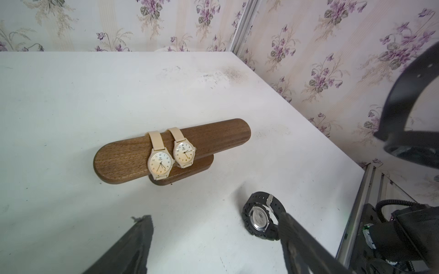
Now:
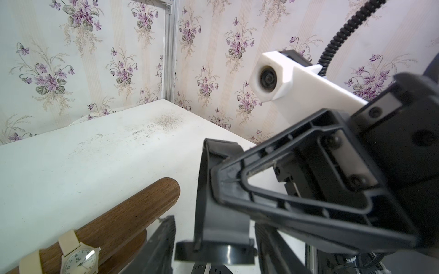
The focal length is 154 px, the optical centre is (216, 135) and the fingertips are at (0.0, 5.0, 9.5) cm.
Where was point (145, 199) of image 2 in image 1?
[225, 129]
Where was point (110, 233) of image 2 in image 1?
[201, 142]
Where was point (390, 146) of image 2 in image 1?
out of view
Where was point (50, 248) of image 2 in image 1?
[165, 133]
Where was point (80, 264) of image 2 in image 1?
[184, 152]
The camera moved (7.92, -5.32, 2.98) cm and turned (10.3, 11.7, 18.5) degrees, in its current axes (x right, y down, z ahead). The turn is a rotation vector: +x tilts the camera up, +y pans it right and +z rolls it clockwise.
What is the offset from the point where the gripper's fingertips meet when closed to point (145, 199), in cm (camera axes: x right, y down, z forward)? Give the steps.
Match in image 1: (225, 129)
Lens distortion: small
Without the rotation = (225, 129) rotated by (-10.3, -11.7, -18.5) degrees = (196, 159)
Shift in x = 196 - 145 = 51 px
Pixels from centre = 196 - 216 = -20 px
Depth = (focal length × move right - pixels from centre × move ahead) / shift = (154 × 7.92 - (-20) × 2.98) / 51 = (1219.68 - (-59.6)) / 51 = 1279.28 / 51 = 25.1 cm
Right of the camera ≈ -11.6 cm
Down from the camera ≈ 9.8 cm
Offset = (right, down, depth) - fingertips = (-11.6, 9.8, 25.1) - (0.0, 5.0, 9.5) = (-11.6, 4.8, 15.6) cm
If I closed now, would that point be between the fingertips? no
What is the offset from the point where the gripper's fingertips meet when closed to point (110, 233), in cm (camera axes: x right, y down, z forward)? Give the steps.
Match in image 1: (201, 142)
Lens distortion: small
Without the rotation = (201, 142) rotated by (-10.3, -11.7, -18.5) degrees = (176, 181)
Shift in x = 176 - 110 = 66 px
Pixels from centre = 176 - 216 = -40 px
Depth = (focal length × move right - pixels from centre × move ahead) / shift = (154 × 7.92 - (-40) × 2.98) / 66 = (1219.68 - (-119.2)) / 66 = 1338.88 / 66 = 20.3 cm
Right of the camera ≈ -14.0 cm
Down from the camera ≈ 12.2 cm
Offset = (right, down, depth) - fingertips = (-14.0, 12.2, 20.3) - (0.0, 5.0, 9.5) = (-14.0, 7.2, 10.8) cm
If I closed now, would that point be between the fingertips? no
